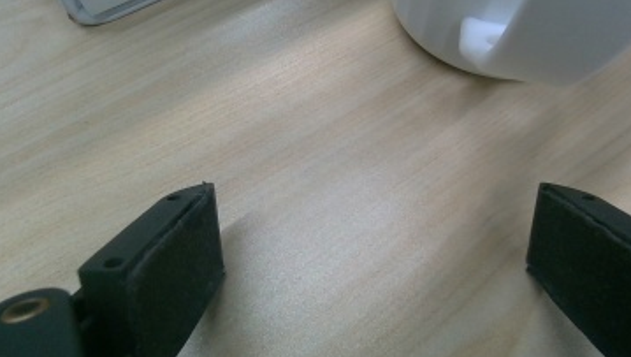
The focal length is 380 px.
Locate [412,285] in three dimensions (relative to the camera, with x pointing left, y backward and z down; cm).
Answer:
(-2.6, -10.0, 2.9)

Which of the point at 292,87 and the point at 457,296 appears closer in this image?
the point at 457,296

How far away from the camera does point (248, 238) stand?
108mm

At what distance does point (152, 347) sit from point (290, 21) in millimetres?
124

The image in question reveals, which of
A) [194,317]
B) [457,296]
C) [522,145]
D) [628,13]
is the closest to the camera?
[628,13]

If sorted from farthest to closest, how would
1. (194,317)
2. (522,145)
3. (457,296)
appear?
(522,145)
(457,296)
(194,317)

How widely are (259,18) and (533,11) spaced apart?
0.363 ft

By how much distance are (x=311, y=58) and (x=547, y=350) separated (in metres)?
0.115

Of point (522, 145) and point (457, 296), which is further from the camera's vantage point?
point (522, 145)

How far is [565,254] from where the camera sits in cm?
7.6

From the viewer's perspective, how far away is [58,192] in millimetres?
117

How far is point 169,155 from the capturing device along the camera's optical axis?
0.122m

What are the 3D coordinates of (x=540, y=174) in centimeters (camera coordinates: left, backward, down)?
(-6.9, -11.3, -0.1)

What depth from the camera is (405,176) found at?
0.115 meters

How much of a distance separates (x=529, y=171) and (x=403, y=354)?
67 mm

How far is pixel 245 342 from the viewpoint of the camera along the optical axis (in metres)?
0.096

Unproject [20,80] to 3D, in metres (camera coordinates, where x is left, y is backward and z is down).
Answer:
(0.103, -0.138, -0.034)

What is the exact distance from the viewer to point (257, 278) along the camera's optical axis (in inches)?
4.05

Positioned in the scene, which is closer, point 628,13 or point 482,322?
point 628,13

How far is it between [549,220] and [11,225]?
142 mm

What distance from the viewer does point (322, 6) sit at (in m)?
0.152

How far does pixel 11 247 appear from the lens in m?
0.110
